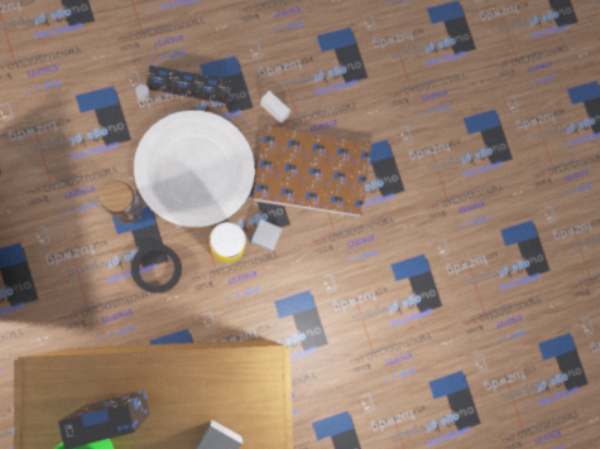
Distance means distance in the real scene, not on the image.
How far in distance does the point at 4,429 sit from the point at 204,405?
544 mm

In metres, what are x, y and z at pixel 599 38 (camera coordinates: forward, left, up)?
(1.570, -0.741, 0.459)

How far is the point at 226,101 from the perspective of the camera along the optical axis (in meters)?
1.413

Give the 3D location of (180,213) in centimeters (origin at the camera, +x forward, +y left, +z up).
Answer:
(136.7, 26.1, 2.2)

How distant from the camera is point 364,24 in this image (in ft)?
4.920

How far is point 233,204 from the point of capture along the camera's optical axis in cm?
138.2

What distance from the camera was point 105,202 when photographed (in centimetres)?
121.2

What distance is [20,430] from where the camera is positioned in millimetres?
954

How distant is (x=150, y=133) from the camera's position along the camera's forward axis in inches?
54.46

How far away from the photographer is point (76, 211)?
53.29 inches

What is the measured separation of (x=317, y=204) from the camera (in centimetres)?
139.4
